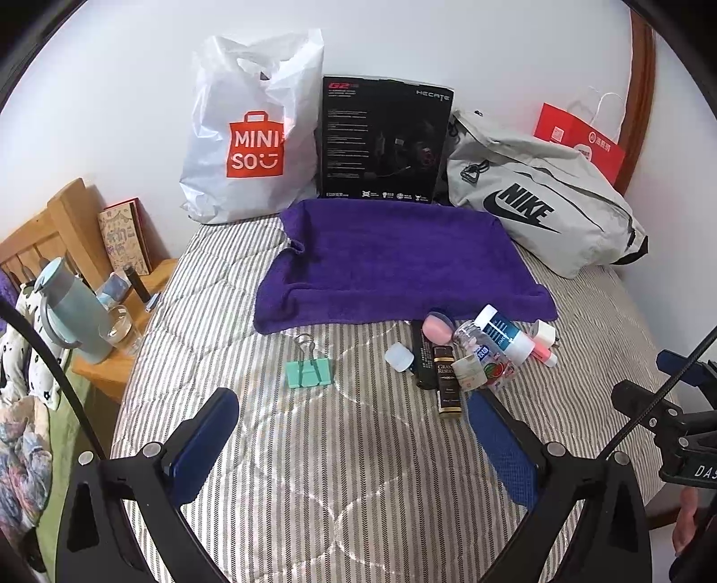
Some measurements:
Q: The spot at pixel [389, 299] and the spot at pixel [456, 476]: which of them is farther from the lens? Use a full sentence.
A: As for the spot at pixel [389, 299] and the spot at pixel [456, 476], the farther away is the spot at pixel [389, 299].
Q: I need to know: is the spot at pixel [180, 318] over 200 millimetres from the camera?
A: Yes
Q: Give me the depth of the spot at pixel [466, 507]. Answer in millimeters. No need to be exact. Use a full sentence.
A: Along the camera's viewing axis, the spot at pixel [466, 507] is 181 millimetres out.
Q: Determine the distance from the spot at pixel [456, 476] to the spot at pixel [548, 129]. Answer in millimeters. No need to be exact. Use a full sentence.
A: The spot at pixel [456, 476] and the spot at pixel [548, 129] sit about 627 millimetres from each other.
